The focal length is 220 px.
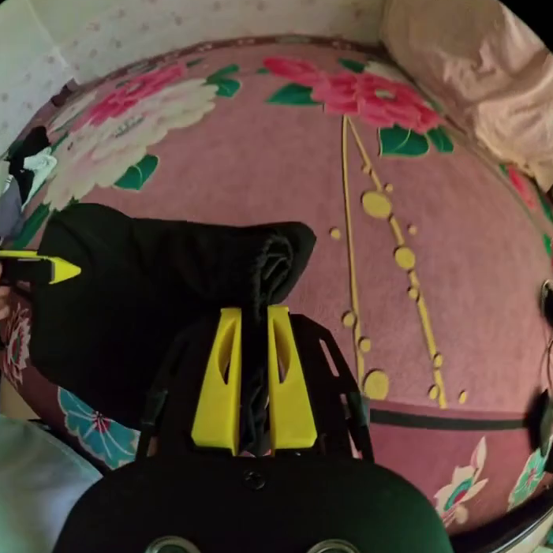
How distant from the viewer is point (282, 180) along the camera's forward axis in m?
0.422

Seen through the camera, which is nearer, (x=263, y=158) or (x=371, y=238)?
(x=371, y=238)

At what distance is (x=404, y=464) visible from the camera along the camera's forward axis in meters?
0.222

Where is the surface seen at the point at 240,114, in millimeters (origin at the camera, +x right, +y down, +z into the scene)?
(-90, -469, 548)

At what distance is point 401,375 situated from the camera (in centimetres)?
27.6

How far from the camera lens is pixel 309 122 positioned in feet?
1.702

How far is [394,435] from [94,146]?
1.172 metres

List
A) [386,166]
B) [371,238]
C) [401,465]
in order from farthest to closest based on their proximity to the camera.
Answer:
[386,166]
[371,238]
[401,465]

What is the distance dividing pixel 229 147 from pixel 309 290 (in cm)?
39.3

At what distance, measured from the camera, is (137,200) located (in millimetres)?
420

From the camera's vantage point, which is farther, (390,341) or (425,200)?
(425,200)

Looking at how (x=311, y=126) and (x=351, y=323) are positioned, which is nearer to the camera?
(x=351, y=323)

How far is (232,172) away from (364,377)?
1.464 feet

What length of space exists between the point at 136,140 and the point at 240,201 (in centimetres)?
49.2

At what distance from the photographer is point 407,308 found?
1.034 feet

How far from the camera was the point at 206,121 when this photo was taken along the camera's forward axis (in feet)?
1.781

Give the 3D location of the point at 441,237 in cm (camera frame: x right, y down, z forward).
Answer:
(32.1, -8.5, 36.7)

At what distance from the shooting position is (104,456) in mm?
224

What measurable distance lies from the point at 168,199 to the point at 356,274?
15.21 inches

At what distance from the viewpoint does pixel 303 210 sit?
1.276 ft

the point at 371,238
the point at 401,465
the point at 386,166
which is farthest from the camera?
the point at 386,166

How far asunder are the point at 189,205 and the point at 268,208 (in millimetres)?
154

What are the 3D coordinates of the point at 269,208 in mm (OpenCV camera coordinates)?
(-11, -122, 391)
